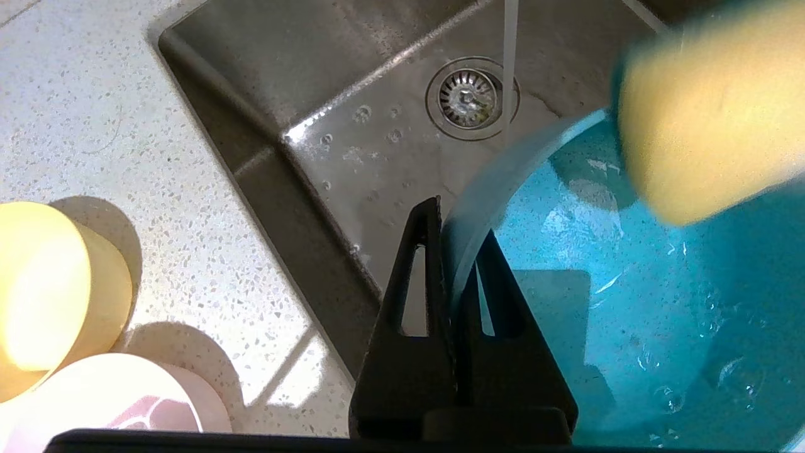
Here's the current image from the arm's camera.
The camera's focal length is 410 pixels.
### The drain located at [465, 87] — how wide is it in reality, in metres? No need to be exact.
About 0.09 m, judging by the image.

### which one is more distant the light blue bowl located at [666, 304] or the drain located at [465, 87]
The drain lies farther out.

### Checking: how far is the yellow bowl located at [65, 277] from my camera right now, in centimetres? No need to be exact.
Roughly 27 cm from the viewpoint.

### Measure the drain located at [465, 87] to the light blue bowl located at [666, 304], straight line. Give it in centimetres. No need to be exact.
The distance is about 40 cm.

